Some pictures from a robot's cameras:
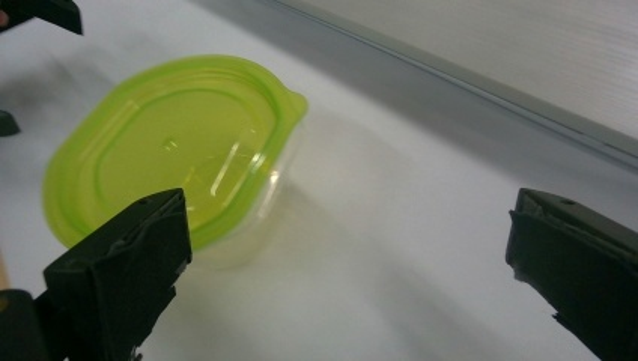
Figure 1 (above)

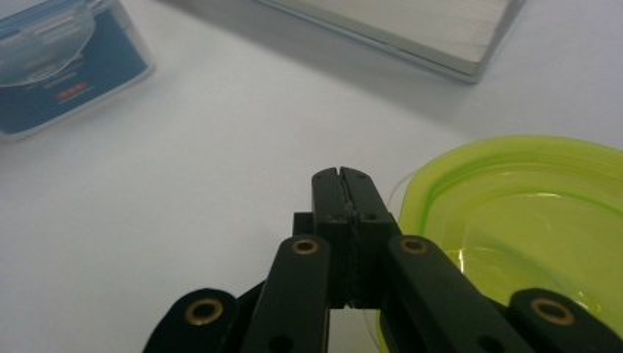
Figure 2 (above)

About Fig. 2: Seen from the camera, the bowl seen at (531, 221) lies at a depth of 14 centimeters.
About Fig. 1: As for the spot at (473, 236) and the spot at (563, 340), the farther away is the spot at (473, 236).
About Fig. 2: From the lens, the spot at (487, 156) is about 16 centimeters away.
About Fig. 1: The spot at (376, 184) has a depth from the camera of 18 centimeters.
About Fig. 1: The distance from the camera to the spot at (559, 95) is 17 centimeters.
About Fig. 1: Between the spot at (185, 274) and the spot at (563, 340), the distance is 17 centimeters.
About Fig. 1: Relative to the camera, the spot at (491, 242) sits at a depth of 15 centimeters.
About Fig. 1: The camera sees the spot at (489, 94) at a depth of 19 centimeters.
